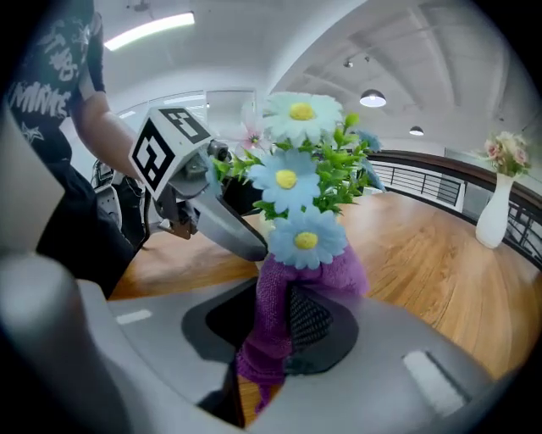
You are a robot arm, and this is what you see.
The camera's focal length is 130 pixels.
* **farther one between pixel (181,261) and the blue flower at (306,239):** pixel (181,261)
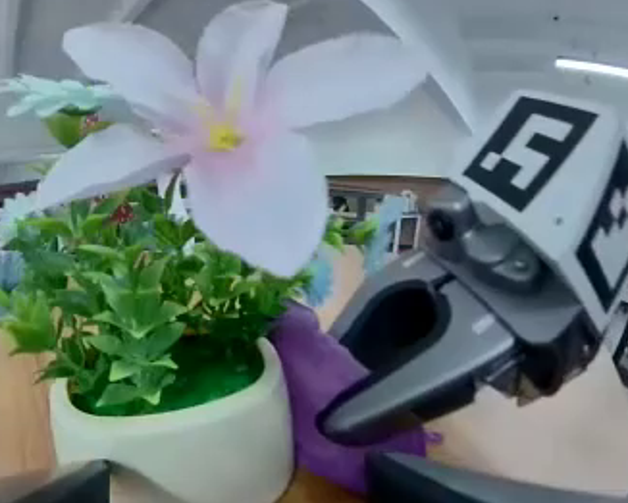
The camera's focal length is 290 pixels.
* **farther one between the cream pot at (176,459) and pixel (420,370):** pixel (420,370)
